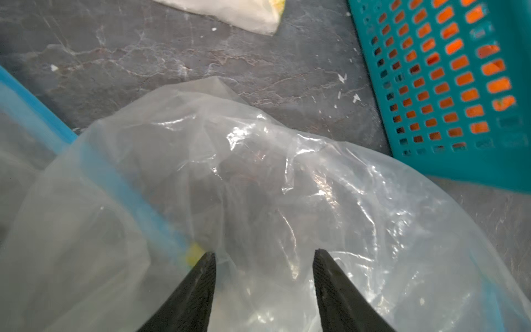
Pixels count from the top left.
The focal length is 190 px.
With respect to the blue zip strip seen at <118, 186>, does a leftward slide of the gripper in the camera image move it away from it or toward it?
toward it
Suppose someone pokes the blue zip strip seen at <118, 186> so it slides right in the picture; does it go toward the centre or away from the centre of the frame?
toward the centre
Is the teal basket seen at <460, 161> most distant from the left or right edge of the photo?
left
